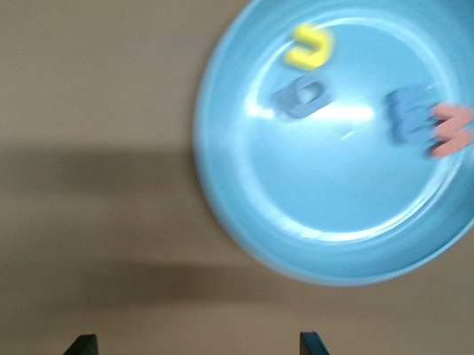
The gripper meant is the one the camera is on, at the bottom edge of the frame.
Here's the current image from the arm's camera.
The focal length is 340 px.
TCP advance needed to reach the blue plate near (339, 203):
3.2 inches
the blue plate L/R of the fingertips:
right
the blue plate vertical alignment error from the tool axis, hand camera:
2.3 inches up
